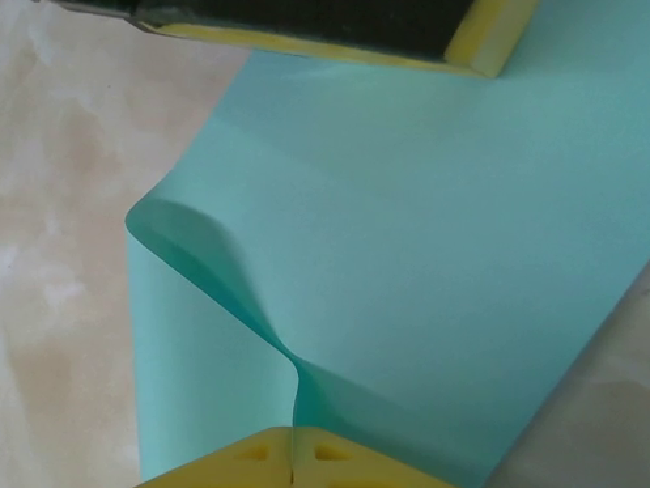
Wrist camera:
[request] The point at 446,304 farther than the point at 386,458 by in cm? Digits only.
[reply] 2.0
[request] The point at 156,85 farther than the point at 627,321 by in cm? Digits only.
[reply] 4.9
[request] Quick one: depth of the point at 216,326 in cm? Digits only.
[reply] 11.4
